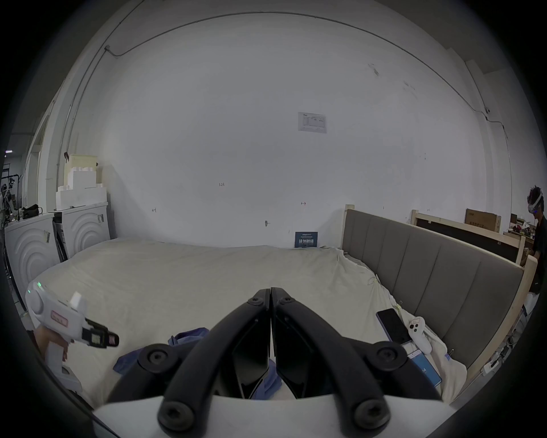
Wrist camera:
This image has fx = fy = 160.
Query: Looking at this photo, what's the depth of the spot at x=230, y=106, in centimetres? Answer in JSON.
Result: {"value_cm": 103.5}
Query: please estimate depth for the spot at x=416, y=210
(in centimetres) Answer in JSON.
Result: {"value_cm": 117.9}
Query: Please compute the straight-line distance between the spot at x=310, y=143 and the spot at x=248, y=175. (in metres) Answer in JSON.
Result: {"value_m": 0.523}
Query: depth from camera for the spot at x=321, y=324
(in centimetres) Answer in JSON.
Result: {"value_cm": 6.2}
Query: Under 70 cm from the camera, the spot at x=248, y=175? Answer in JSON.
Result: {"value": false}
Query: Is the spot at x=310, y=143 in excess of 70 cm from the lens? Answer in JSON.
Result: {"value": true}
